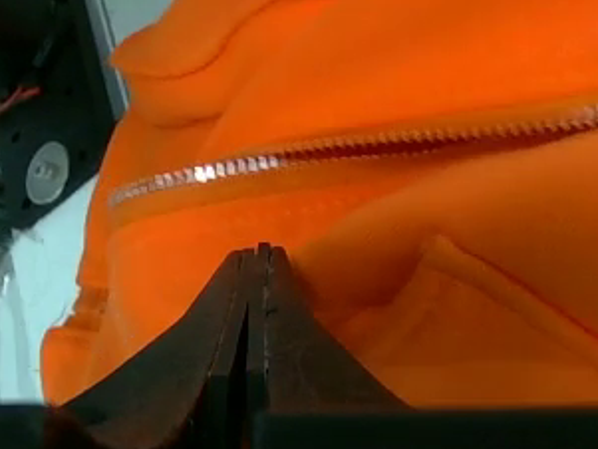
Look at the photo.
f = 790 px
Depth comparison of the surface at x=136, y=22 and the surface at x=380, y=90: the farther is the surface at x=136, y=22.
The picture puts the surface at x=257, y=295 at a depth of 11.8 cm.
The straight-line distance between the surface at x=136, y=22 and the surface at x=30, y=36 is 5.4 cm.
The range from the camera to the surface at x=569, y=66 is 16.5 cm.
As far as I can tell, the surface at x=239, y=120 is 20.0 cm from the camera.
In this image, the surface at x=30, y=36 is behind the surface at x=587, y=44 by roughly 20.7 cm.
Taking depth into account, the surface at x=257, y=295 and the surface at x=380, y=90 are 7.7 cm apart.
